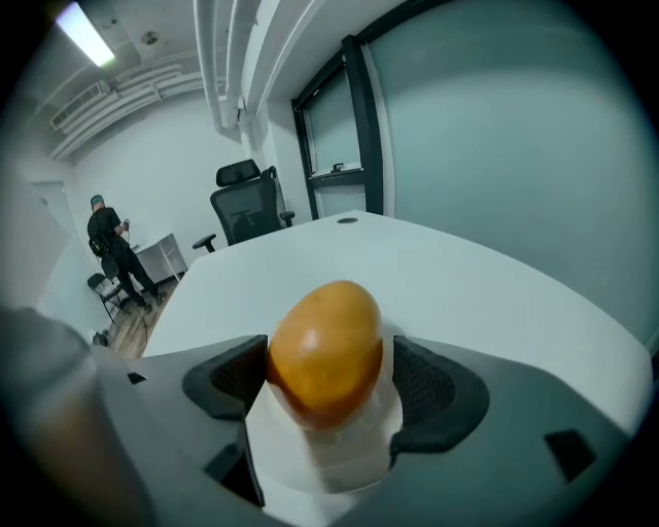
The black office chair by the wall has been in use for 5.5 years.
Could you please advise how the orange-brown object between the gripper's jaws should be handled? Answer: Gently, with a light grip
Find the depth of the food at [324, 350]. Answer: About 6.3 centimeters
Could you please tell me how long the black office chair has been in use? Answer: The black office chair has been in use for 5.5 years.
How far is the food at [324, 350] located from the spot at [336, 169]? Answer: About 140.7 centimeters
Give me the range from the camera to the spot at [310, 347]. Answer: About 6.4 centimeters
whats closer to the camera the spot at [253, 129] or the spot at [199, 254] Answer: The spot at [253, 129]
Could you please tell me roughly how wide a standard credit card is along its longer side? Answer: A standard credit card is about 8.6 centimetres along its longer side.
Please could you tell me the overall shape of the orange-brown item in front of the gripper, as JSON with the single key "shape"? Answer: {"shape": "oval"}
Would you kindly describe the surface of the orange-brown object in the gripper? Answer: Smooth and slightly shiny
